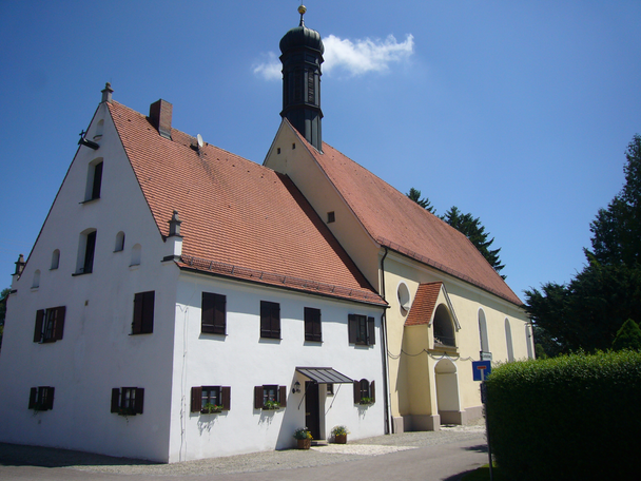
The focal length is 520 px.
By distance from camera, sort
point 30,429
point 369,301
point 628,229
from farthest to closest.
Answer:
point 628,229
point 369,301
point 30,429

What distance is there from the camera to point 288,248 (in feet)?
64.2

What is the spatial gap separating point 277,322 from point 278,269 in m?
1.86

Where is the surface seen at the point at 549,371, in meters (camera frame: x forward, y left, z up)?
(10.20, -4.47, -2.56)

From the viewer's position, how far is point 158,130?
20.0 metres

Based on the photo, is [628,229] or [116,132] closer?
[116,132]

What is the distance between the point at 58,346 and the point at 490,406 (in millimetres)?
13307

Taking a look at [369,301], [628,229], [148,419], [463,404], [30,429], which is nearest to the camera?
[148,419]

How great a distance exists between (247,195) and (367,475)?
12122 millimetres

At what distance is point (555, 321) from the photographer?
92.5ft

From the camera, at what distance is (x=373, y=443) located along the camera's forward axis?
17.9 m

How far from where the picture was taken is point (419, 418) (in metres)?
22.1

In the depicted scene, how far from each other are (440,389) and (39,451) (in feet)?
56.8

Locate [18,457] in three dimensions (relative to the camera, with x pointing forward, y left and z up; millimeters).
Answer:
(14055, 8109, -5816)

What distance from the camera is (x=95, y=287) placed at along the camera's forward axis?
1648 centimetres

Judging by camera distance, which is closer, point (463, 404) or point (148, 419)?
point (148, 419)

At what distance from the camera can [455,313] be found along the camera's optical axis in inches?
1066

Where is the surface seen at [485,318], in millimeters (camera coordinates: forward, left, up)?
(32531, -10253, -4815)

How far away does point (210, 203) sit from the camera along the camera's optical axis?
59.7 ft

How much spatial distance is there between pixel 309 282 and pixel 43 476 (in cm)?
989

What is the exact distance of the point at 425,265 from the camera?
25.8 m

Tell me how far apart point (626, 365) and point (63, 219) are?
17.7 meters

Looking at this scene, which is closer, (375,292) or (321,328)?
(321,328)
